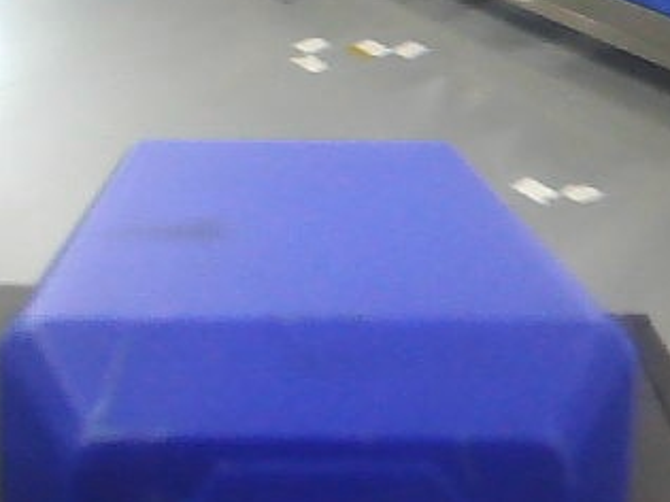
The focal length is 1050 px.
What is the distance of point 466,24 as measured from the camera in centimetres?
226.6

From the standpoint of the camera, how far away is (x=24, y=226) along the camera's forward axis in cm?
171.4

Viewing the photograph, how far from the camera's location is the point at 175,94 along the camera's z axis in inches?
80.01

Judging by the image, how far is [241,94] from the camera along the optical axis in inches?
80.22

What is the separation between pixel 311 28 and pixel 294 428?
223.5 cm

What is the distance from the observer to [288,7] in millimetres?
2315

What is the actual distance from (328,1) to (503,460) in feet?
7.71

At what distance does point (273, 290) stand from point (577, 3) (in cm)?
204.5

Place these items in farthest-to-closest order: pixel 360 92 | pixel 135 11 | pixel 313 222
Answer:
pixel 135 11 > pixel 360 92 > pixel 313 222

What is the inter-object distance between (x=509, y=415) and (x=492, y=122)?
1949 mm

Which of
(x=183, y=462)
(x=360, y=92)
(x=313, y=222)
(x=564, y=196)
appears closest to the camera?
(x=183, y=462)

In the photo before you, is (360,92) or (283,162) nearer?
(283,162)

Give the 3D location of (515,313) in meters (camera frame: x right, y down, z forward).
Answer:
(0.013, 0.005, 0.080)

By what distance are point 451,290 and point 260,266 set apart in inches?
0.61

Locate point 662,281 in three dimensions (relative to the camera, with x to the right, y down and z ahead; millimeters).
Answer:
(500, 45, 1657)

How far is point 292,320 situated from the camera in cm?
7.8

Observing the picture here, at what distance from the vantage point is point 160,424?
0.07 meters

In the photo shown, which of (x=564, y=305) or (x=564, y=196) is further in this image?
(x=564, y=196)

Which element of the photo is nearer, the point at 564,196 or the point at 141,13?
the point at 564,196

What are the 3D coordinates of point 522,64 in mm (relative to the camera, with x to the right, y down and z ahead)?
(382, -381, 2143)

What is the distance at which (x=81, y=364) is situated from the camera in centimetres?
7.2

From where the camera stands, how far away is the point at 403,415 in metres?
0.07

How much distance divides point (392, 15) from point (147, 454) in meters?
2.30
